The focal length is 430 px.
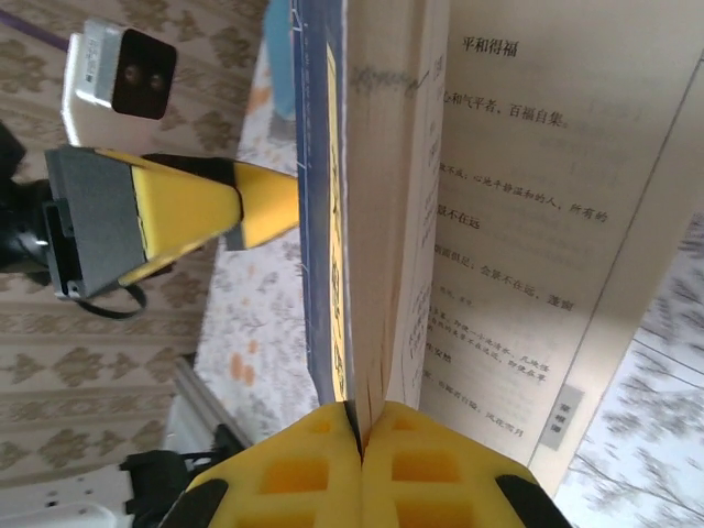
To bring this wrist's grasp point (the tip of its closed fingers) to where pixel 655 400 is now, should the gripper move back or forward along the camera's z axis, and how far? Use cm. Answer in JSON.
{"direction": "forward", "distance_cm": 13.4}

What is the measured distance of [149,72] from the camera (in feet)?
0.742

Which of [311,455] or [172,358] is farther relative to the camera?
[172,358]

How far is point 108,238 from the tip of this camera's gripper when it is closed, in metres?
0.128

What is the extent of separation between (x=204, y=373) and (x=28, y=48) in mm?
514

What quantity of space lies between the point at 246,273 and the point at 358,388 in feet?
1.820

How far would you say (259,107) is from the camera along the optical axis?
2.115 ft

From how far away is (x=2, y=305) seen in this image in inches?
23.80

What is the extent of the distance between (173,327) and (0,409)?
26.2 cm

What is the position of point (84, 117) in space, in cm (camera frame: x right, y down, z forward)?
(-13.8, -7.4, 21.5)

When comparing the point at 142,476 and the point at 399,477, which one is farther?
the point at 142,476

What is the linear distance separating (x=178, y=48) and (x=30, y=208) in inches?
21.60

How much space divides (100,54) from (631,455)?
1.141ft

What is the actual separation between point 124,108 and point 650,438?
328mm

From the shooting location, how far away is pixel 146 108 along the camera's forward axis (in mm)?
234

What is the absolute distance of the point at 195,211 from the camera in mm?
167

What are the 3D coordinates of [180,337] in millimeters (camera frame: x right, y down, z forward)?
(-316, 133, 776)

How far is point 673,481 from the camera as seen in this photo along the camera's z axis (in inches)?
8.58

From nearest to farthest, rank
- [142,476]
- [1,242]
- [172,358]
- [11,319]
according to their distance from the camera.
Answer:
[1,242], [142,476], [11,319], [172,358]

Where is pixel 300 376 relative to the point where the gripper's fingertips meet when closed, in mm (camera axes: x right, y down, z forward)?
(-62, 91, 387)

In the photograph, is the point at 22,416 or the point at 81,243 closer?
the point at 81,243

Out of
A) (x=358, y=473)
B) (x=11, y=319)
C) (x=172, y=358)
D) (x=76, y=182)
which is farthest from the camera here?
(x=172, y=358)

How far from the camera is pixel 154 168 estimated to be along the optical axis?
16.4cm

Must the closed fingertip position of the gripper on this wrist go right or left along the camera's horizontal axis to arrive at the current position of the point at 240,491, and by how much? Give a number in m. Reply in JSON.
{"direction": "left", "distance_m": 0.017}

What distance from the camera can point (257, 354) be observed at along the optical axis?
1.836 feet

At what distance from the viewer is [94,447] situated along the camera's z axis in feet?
2.373

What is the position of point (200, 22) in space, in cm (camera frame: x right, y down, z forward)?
(-24.8, -38.7, 68.2)
